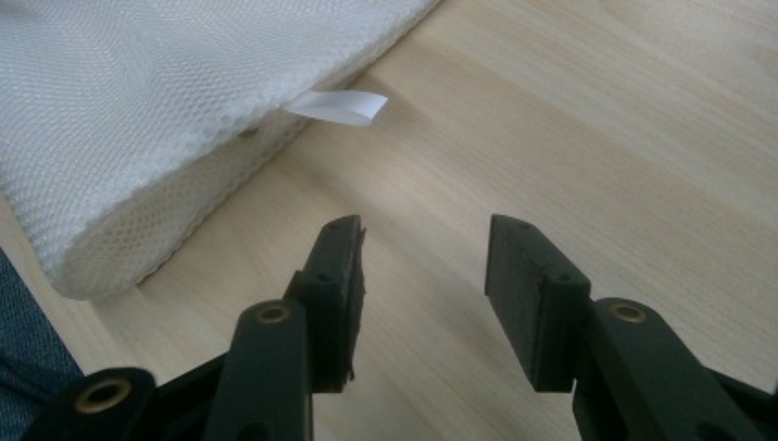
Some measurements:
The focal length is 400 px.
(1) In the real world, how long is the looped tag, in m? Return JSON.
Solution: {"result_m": 0.039}
